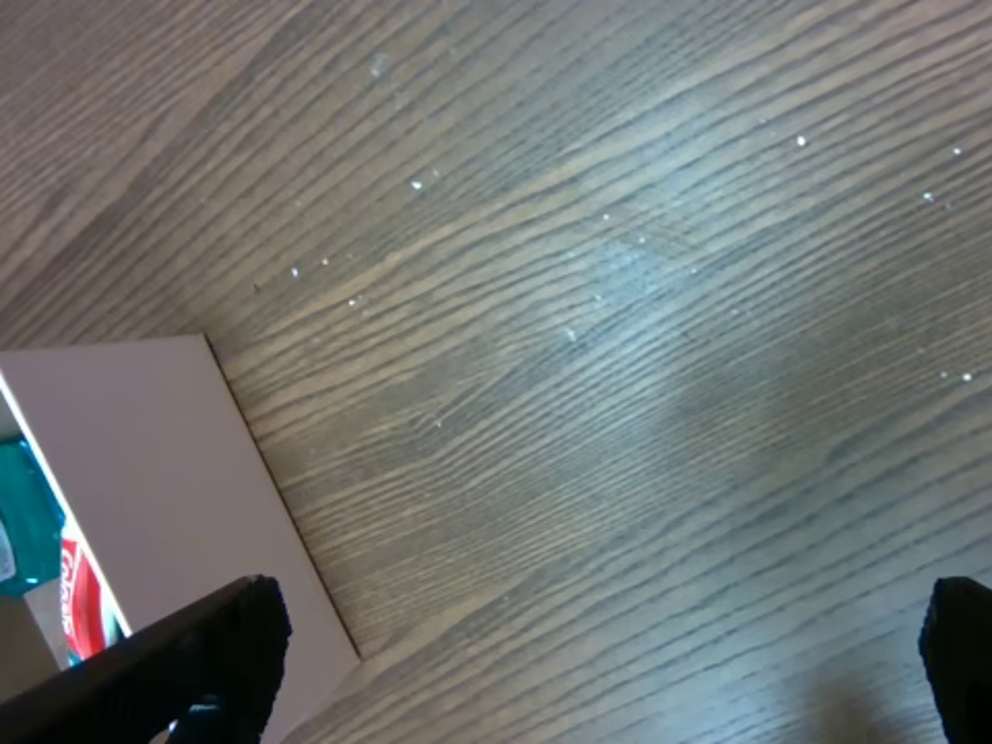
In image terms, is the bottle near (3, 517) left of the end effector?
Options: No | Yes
Yes

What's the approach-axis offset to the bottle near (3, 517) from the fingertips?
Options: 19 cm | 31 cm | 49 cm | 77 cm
19 cm

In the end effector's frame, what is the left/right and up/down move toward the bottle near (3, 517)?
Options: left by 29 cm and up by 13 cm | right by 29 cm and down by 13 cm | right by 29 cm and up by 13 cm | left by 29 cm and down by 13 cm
left by 29 cm and down by 13 cm

